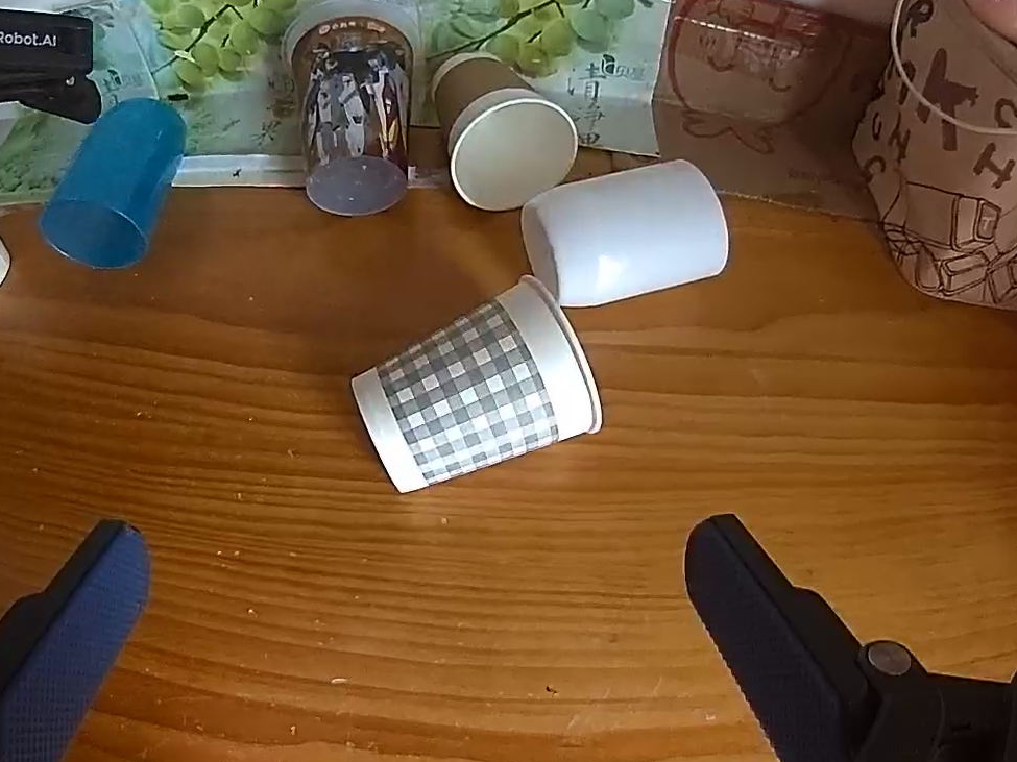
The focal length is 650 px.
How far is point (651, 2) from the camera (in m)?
0.33
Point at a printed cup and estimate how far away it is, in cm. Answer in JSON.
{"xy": [511, 144], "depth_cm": 33.1}
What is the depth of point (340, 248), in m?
0.36
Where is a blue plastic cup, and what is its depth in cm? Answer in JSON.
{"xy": [117, 153], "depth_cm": 34.0}
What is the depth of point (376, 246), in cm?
35.6
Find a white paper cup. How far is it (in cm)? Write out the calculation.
Position in the image: (493, 389)
Edges: (370, 435), (579, 346)
Size in the image = sqrt((579 - 370)^2 + (435 - 346)^2) = 227 px
Actual size ≈ 8.7 cm
Depth = focal length * actual size / size in the image = 650 * 8.7 / 227 = 24.9 cm
